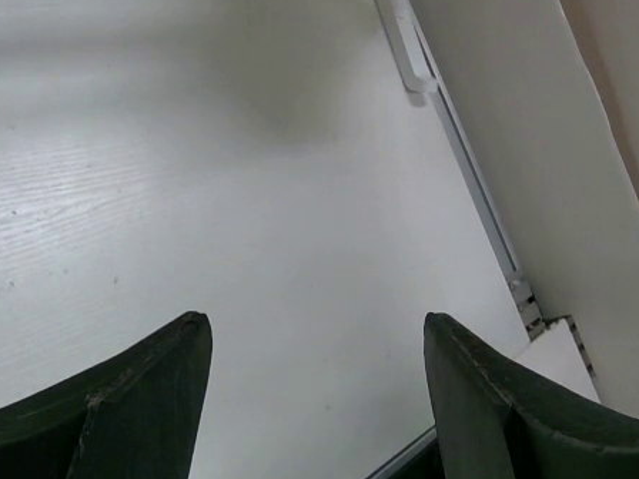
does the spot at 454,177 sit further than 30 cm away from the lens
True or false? true
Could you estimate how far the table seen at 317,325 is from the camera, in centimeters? It's roughly 50.8 cm from the lens.
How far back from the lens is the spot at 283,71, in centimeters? The camera is 56.8 cm from the spot at 283,71.
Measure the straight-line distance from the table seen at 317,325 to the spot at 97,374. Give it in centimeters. Best guess: 41.4 cm.
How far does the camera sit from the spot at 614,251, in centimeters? Depth: 67.4 cm.
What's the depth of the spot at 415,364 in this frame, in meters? 0.563 m.
